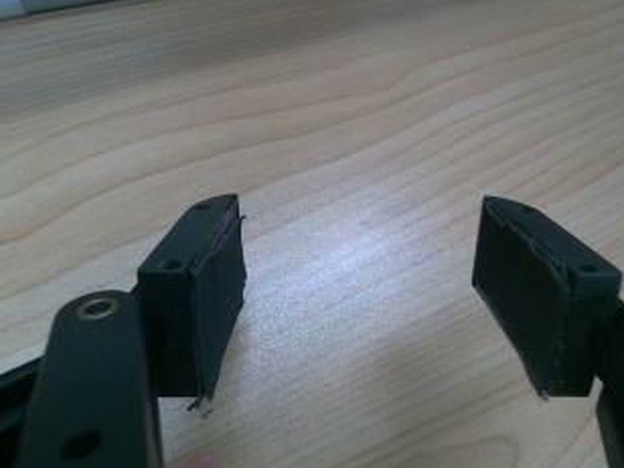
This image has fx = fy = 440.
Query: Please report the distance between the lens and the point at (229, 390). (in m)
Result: Estimated at 0.113 m.
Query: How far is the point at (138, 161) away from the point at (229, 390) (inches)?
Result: About 3.0 in, straight-line.
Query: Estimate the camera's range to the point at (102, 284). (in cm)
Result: Roughly 12.1 cm.
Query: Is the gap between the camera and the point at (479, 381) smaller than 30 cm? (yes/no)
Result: yes
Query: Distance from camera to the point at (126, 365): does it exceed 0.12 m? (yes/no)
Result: no
